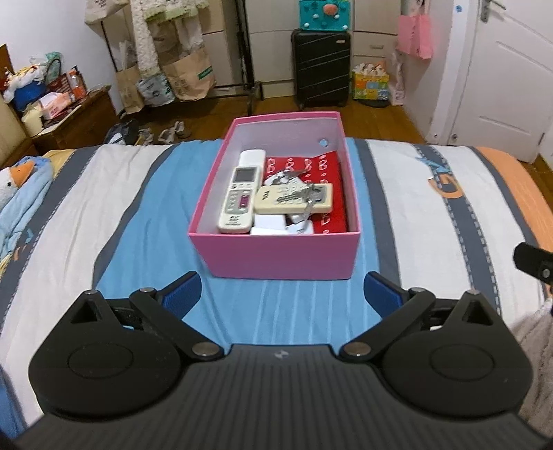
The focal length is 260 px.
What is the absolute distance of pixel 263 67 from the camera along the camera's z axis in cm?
154.8

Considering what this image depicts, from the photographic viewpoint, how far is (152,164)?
1.943ft

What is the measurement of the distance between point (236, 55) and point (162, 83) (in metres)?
0.575

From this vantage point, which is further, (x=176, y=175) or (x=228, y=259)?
(x=176, y=175)

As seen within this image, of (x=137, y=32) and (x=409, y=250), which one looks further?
(x=137, y=32)

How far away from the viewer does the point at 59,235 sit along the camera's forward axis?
1.492ft

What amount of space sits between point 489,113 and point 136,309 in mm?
1699

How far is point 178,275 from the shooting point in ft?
1.254

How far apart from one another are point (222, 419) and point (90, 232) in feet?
1.895

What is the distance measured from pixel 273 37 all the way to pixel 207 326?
166.4 cm

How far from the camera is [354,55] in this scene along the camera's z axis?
1489 millimetres

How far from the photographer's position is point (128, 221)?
46.8 centimetres

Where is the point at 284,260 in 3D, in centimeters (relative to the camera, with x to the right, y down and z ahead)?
(0.8, 5.7, 31.5)

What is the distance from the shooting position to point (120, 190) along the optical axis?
1.766ft

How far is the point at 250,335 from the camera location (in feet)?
1.011

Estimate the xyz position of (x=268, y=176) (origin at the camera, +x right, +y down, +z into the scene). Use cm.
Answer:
(-2.0, -7.3, 49.7)

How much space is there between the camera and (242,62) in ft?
5.221

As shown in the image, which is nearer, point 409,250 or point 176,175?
point 409,250

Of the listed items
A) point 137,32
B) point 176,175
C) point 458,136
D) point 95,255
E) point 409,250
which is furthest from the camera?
point 458,136

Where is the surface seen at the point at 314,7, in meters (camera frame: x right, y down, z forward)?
(0.199, -1.150, 1.096)

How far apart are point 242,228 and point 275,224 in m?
0.050

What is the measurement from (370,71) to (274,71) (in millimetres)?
657

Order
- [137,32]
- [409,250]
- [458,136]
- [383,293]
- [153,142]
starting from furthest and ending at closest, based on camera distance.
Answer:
[153,142]
[458,136]
[137,32]
[409,250]
[383,293]
